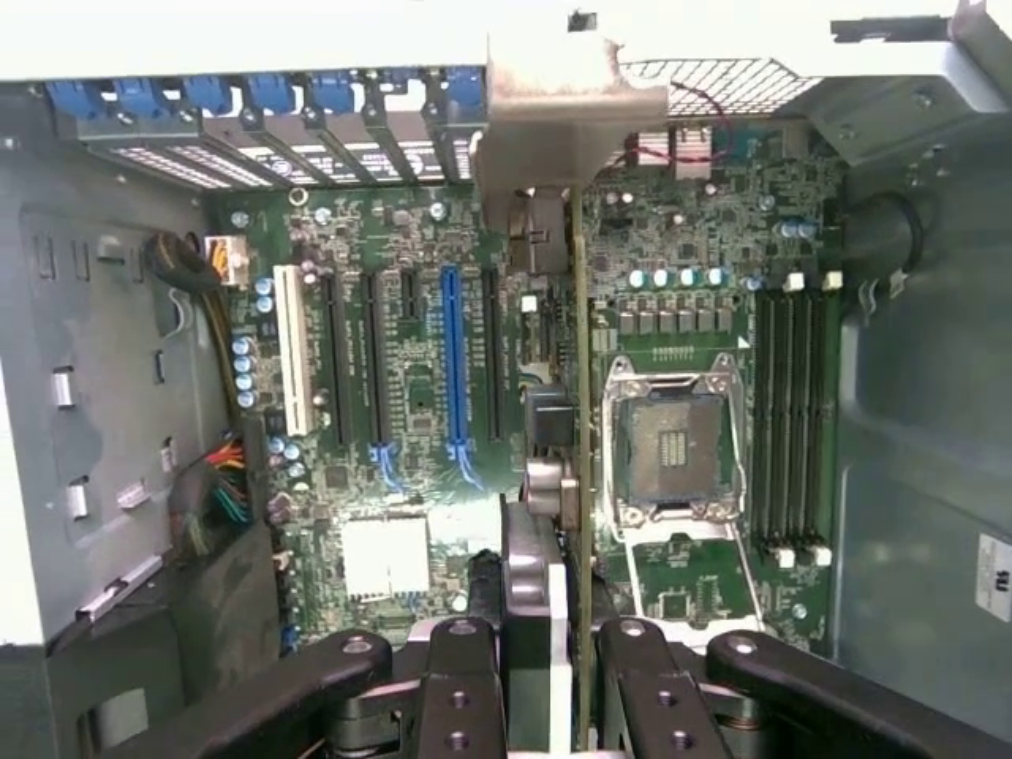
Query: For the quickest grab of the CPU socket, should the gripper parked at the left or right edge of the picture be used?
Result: right
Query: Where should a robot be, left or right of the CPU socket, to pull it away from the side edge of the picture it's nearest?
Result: left
